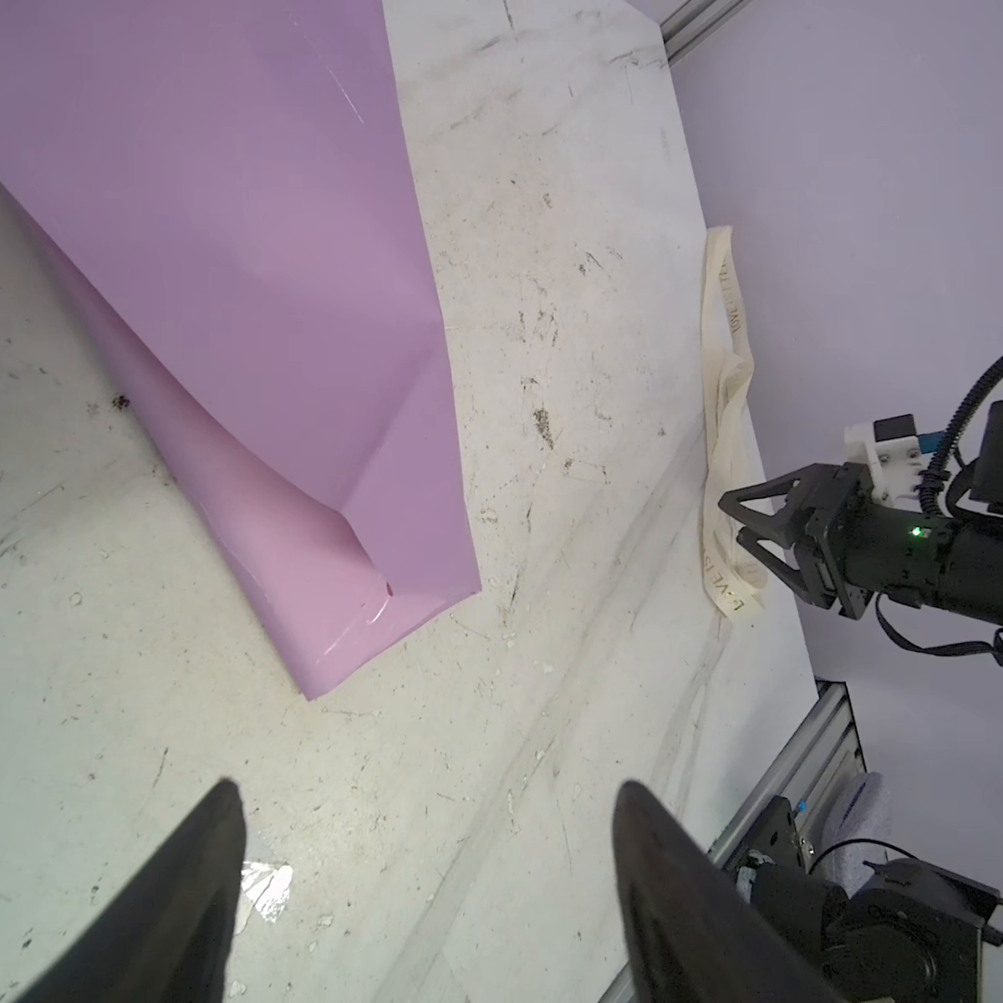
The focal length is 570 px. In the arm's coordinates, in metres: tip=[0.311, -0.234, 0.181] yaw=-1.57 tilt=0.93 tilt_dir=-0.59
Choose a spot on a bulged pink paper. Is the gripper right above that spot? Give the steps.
Bulged pink paper: pixel (190, 137)
Going straight down, the gripper lands at: (175, 730)
Offset right in the image ≈ -0.032 m, ignoring height (the point only appears right of the landing spot because of the viewpoint)
Offset up in the image ≈ 0.189 m
Image right, in the arm's axes = (cos(yaw), sin(yaw)) = (cos(-1.57), sin(-1.57)) = (0.001, -1.000)
Image up, in the arm's axes = (-sin(yaw), cos(yaw)) = (1.000, 0.001)
Move = offset right · image right + offset up · image up = -0.032 · (0.001, -1.000) + 0.189 · (1.000, 0.001) = (0.189, 0.032) m
Goal = tip + move = (0.311, -0.234) + (0.189, 0.032) = (0.500, -0.202) m
Length of the move = √(0.189² + 0.032²) = 0.192 m
Lined up (within 0.02 m)? 0.192 ≥ 0.02, so no
